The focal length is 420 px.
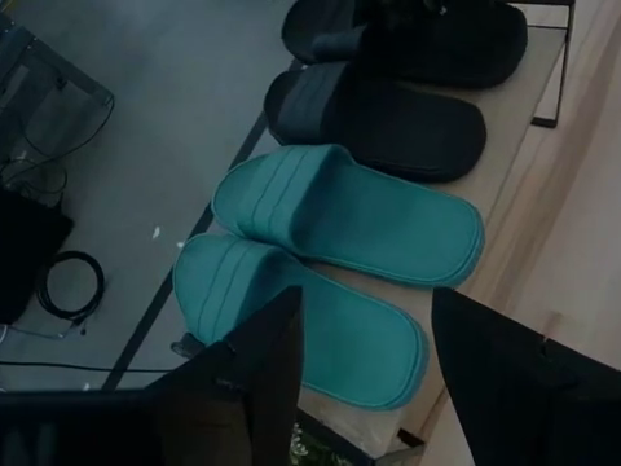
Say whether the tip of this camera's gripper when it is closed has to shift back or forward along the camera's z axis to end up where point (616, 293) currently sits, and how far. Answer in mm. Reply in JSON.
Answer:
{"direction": "forward", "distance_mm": 292}

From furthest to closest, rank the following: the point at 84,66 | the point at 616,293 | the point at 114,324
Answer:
the point at 84,66, the point at 114,324, the point at 616,293

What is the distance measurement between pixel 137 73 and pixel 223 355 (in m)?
2.751

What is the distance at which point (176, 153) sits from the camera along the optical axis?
206.6 centimetres

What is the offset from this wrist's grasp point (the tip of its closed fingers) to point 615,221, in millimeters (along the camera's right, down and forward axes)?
(306, -32, 314)

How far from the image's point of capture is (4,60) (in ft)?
6.754

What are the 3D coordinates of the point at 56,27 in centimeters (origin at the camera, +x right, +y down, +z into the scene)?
(-184.9, -149.5, 313.2)

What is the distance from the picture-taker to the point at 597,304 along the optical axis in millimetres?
404

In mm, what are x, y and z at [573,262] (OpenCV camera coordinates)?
(279, 31, 427)

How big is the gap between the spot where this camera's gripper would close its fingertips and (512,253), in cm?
40.8

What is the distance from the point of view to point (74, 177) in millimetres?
2348

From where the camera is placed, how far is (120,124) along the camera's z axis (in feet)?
7.704

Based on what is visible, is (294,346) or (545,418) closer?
(545,418)

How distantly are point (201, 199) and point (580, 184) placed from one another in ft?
5.356

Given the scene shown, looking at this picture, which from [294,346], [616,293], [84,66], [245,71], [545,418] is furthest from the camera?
[84,66]

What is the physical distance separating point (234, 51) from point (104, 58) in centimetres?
105.3

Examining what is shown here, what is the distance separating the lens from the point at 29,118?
233.1cm

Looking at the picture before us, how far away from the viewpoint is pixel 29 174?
2.329 meters

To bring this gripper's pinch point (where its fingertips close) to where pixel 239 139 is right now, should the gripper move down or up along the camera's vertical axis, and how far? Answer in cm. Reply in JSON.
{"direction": "up", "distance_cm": 44.4}

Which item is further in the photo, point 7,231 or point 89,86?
point 89,86

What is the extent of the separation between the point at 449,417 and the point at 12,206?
7.140 feet

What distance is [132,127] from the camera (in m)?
2.297

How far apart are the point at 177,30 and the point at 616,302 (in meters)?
2.632

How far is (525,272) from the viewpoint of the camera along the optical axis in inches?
17.52

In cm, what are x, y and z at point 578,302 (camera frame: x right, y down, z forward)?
(27.6, 7.1, 41.3)

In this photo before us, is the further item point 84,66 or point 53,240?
point 84,66

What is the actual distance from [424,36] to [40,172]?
255.0 centimetres
